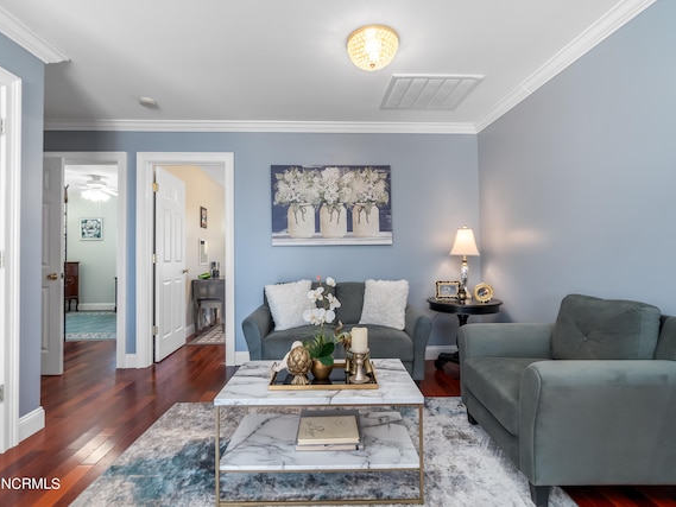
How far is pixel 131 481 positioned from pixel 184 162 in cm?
284

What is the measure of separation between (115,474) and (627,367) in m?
2.36

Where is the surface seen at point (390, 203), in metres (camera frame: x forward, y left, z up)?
(3.75, -0.53, 0.51)

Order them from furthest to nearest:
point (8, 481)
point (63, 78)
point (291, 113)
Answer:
point (291, 113), point (63, 78), point (8, 481)

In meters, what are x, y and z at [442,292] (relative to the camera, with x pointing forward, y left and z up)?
(3.52, -1.00, -0.38)

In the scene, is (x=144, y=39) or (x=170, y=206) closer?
(x=144, y=39)

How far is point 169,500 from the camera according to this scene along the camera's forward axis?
1.59 meters

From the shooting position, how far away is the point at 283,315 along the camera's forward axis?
3.13 m

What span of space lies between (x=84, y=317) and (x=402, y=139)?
247 inches

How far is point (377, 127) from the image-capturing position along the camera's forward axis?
12.2 feet

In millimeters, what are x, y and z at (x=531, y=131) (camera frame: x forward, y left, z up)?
(2873, -1513, 958)

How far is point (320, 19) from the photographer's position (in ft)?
6.75

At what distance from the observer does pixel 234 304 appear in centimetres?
366

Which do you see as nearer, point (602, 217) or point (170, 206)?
point (602, 217)

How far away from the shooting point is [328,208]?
3688 millimetres

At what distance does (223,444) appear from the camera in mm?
2075

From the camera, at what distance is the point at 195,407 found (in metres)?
2.59

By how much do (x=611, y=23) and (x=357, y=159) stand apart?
7.13ft

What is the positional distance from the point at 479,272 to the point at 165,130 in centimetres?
350

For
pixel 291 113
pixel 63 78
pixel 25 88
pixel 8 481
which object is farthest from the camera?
pixel 291 113

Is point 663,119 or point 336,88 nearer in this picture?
point 663,119

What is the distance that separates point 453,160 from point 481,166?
29 cm

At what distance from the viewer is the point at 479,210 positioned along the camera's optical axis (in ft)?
12.5
